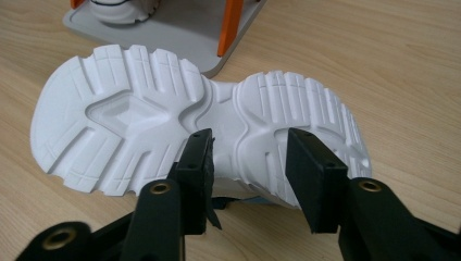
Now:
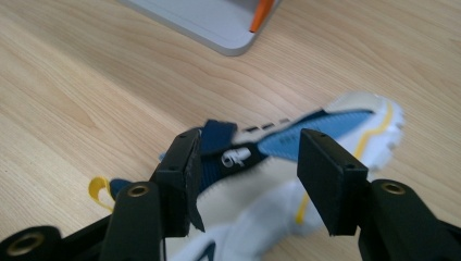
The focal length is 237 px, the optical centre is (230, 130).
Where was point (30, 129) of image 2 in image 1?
[19, 161]
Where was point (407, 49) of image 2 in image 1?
[366, 56]
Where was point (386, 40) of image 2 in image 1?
[346, 51]
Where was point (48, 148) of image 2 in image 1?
[33, 177]
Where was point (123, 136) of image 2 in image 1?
hidden
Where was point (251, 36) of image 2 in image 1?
[219, 60]
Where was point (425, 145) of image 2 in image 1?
[396, 141]
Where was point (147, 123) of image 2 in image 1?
hidden
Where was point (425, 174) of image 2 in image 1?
[399, 170]
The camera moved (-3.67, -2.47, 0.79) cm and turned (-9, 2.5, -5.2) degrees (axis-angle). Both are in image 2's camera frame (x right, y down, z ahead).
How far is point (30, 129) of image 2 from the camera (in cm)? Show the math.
Same point in image 1: (19, 161)
Lens distortion: small
Corrected for the turn = (19, 161) rotated by (9, -2.5, 5.2) degrees = (0, 104)
Disparity in x = 0 - 30 = -30 px
Pixels from centre = 0 - 230 = -230 px
Depth = (focal length · move right - pixels from centre · move ahead) / disparity = (237 · (-3.67) - (-230) · 0.79) / (-30) = (-869.79 - (-181.7)) / (-30) = -688.09 / (-30) = 22.9 cm
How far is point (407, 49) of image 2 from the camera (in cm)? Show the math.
Same point in image 1: (366, 56)
Lens distortion: small
Corrected for the turn = (366, 56) rotated by (9, -2.5, 5.2) degrees = (368, 28)
Disparity in x = 368 - 407 = -39 px
Pixels from centre = 368 - 230 = 138 px
Depth = (focal length · move right - pixels from centre · move ahead) / disparity = (237 · (-3.67) - 138 · 0.79) / (-39) = (-869.79 - 109.02) / (-39) = -978.81 / (-39) = 25.1 cm
